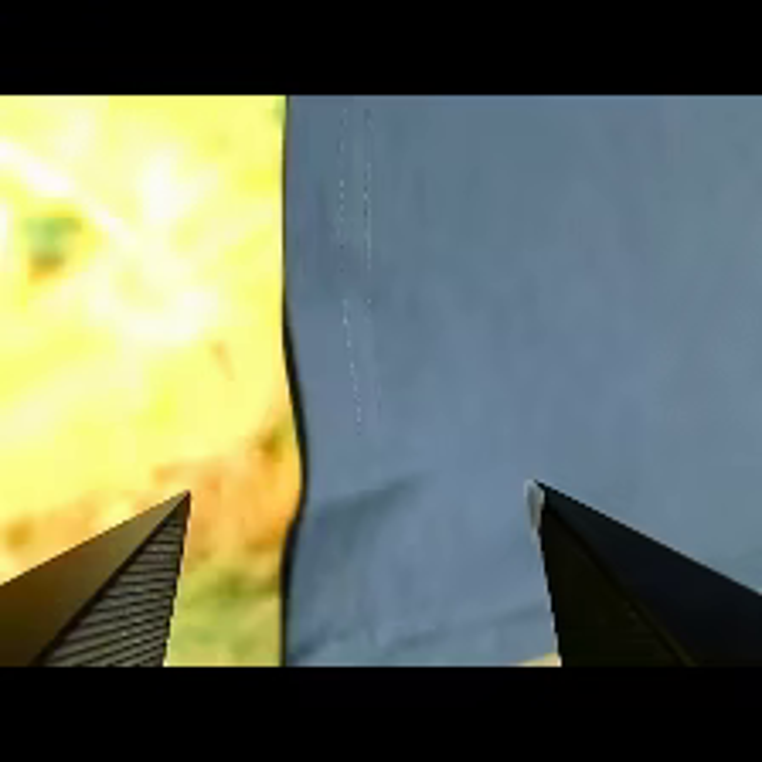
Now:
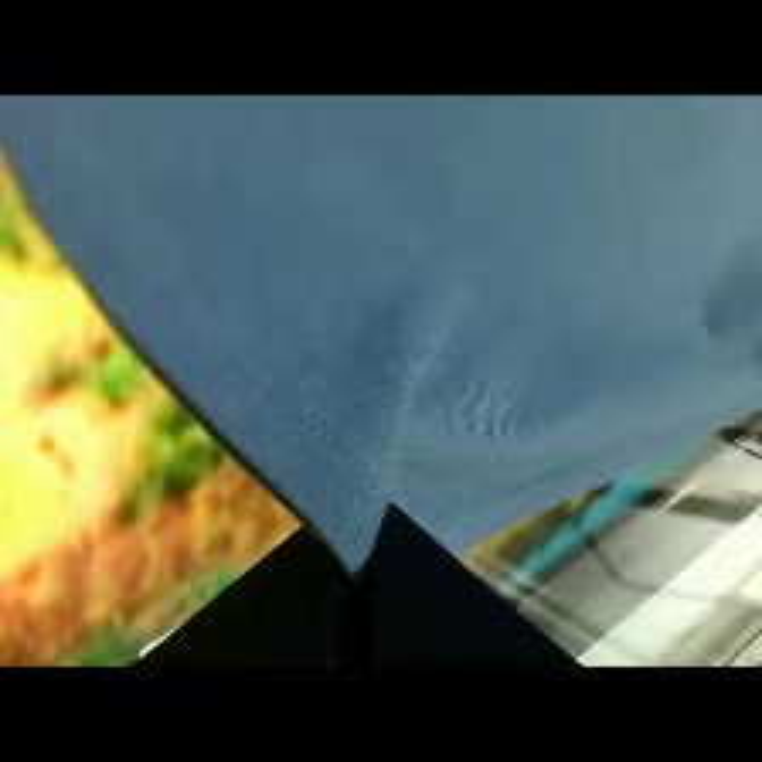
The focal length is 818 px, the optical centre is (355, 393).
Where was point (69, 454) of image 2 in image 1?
[233, 371]
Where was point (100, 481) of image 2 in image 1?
[253, 408]
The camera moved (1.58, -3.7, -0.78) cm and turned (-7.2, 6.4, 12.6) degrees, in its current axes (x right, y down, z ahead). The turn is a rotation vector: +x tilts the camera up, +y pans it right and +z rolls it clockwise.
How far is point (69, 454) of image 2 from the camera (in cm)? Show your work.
In image 1: (233, 371)
Lens distortion: small
With the camera's turn undone = (233, 371) rotated by (7.2, -6.4, -12.6) degrees = (123, 305)
Disparity in y = 305 - 454 = -149 px
Pixels from centre = 305 - 393 = -88 px
Depth = (focal length * move down - pixels from centre * move ahead) / disparity = (818 * (-3.7) - (-88) * (-0.78)) / (-149) = (-3026.6 - 68.64) / (-149) = -3095.24 / (-149) = 20.8 cm
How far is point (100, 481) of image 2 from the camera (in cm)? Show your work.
In image 1: (253, 408)
Lens distortion: small
With the camera's turn undone = (253, 408) rotated by (7.2, -6.4, -12.6) degrees = (153, 338)
Disparity in y = 338 - 481 = -143 px
Pixels from centre = 338 - 393 = -55 px
Depth = (focal length * move down - pixels from centre * move ahead) / disparity = (818 * (-3.7) - (-55) * (-0.78)) / (-143) = (-3026.6 - 42.9) / (-143) = -3069.5 / (-143) = 21.5 cm
